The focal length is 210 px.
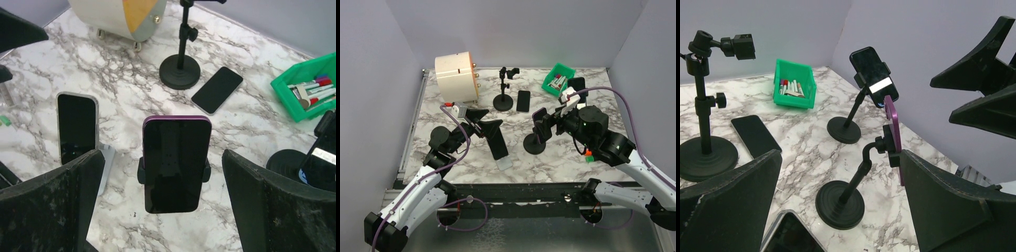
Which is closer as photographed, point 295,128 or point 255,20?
point 295,128

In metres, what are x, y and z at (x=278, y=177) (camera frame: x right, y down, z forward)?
(0.048, 0.022, 0.090)

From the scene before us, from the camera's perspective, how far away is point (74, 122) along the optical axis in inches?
14.10

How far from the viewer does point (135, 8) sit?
1.539ft

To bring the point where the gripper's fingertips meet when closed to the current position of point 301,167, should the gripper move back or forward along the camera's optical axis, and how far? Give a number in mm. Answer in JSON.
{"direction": "forward", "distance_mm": 126}

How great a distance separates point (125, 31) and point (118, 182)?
0.36 m

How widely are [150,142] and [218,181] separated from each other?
0.933 feet

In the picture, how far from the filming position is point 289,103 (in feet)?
1.58

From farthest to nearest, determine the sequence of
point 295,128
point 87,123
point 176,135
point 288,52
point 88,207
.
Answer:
point 288,52 > point 295,128 > point 87,123 > point 176,135 > point 88,207

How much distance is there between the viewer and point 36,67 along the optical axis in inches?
22.95

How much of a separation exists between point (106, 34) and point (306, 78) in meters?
0.59

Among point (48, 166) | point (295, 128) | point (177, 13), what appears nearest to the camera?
point (48, 166)

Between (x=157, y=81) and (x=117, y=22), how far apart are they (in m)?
0.17

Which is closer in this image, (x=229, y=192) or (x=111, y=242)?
(x=229, y=192)

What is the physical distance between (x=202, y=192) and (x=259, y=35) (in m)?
0.50

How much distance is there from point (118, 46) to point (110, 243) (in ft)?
1.69

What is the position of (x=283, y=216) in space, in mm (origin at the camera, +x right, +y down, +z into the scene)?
(38, 30, 68)

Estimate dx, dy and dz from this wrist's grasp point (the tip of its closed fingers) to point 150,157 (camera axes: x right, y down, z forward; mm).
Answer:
(-15, 13, 74)

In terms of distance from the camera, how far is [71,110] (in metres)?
0.35

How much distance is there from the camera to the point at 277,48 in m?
0.60

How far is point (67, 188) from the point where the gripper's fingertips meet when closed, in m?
0.07

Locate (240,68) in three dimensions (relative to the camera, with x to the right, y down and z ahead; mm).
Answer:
(198, -164, 570)

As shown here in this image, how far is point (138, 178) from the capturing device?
23.8 cm

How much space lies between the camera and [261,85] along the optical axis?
54.6cm

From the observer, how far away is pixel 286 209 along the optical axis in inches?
2.60

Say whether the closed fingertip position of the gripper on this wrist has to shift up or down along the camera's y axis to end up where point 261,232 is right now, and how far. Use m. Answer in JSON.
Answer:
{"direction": "down", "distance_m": 0.024}
